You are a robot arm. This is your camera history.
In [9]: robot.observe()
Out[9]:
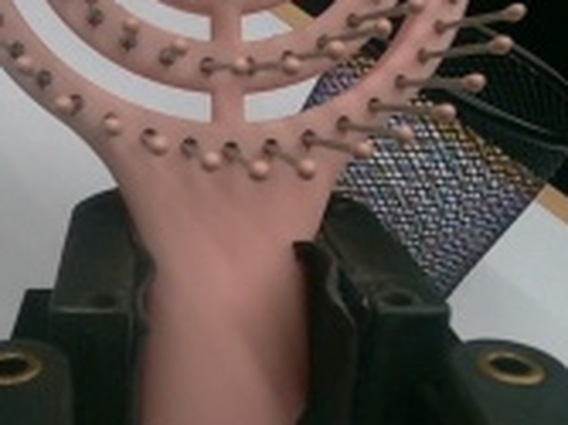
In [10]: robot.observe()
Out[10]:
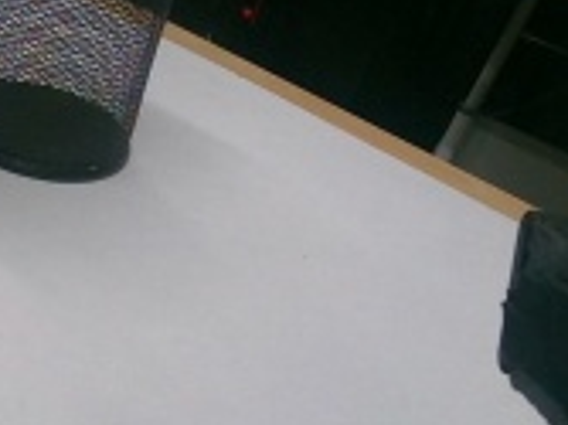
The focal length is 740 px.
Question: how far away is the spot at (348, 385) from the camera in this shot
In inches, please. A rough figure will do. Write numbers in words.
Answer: ten inches

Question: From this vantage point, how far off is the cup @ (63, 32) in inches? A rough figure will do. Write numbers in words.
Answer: ten inches

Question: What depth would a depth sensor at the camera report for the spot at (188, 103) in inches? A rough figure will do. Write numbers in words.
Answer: seventeen inches

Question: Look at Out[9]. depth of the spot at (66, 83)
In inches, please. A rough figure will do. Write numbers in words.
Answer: three inches

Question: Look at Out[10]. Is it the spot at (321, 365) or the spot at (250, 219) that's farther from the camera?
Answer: the spot at (250, 219)

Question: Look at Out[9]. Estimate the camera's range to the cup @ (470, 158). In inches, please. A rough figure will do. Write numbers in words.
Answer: nine inches

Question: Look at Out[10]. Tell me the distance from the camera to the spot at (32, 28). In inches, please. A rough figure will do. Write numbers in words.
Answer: ten inches

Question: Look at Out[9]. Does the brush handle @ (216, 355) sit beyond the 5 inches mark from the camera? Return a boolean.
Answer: false

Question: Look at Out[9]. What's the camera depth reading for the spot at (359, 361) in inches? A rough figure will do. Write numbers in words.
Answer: three inches

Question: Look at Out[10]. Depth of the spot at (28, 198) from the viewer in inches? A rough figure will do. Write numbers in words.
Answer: eleven inches

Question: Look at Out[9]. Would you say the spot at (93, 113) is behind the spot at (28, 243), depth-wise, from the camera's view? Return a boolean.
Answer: false

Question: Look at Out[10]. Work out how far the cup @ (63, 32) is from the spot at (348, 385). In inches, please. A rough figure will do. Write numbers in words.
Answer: six inches

